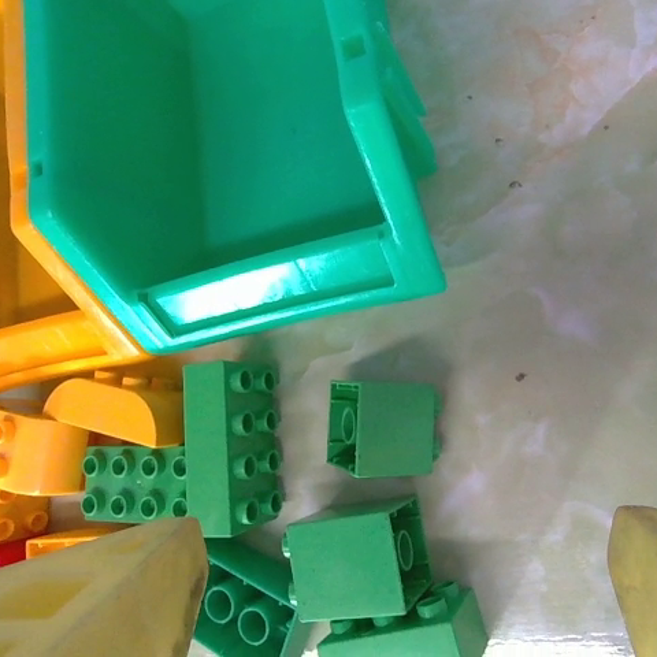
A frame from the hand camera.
### Given the gripper's current pointing direction, how far ahead of the fingertips is the small green brick at column 233, row 455? Measure in inches.
Around 3.5 in to go.

### What direction, left or right, puts the gripper in line with the small green brick at column 233, row 455?
Left, as far as I can tell.

